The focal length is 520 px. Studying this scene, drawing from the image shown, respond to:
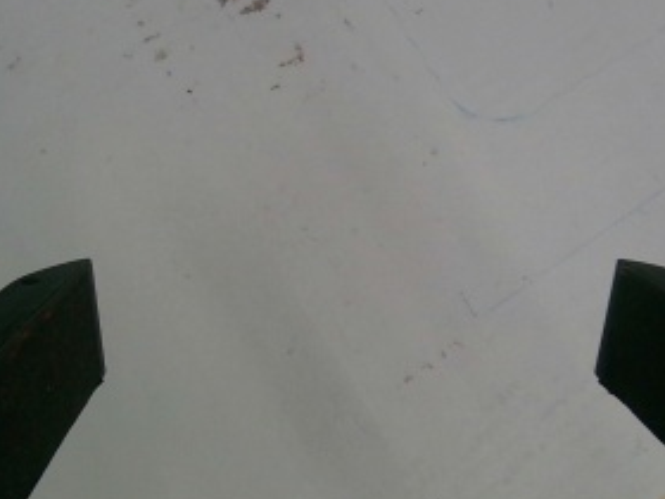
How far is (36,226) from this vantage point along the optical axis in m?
0.226

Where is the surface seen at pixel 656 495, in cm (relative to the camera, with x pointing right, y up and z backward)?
(16.1, -12.2, -26.6)

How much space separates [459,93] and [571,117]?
6.3cm

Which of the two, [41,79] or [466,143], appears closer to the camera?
[41,79]

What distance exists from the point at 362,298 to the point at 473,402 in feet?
0.243

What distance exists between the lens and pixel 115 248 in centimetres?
23.2

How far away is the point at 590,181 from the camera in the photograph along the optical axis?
0.281 metres

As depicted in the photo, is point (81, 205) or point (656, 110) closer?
point (81, 205)

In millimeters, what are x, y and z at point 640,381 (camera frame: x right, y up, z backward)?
(51, -22, -89)

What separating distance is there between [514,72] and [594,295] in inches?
4.89

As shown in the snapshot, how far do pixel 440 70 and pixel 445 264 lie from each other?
102mm

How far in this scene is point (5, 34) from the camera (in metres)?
0.234

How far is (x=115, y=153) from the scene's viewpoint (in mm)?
237

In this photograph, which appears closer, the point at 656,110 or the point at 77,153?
the point at 77,153

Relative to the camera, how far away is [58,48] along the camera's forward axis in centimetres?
23.8

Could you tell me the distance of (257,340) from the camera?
239 mm

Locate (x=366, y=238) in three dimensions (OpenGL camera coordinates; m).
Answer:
(0.016, 0.005, -0.254)

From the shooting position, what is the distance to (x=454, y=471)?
248mm

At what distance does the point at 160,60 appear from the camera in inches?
9.69

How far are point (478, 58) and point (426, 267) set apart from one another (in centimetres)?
11.6

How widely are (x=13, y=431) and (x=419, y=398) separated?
0.209 m
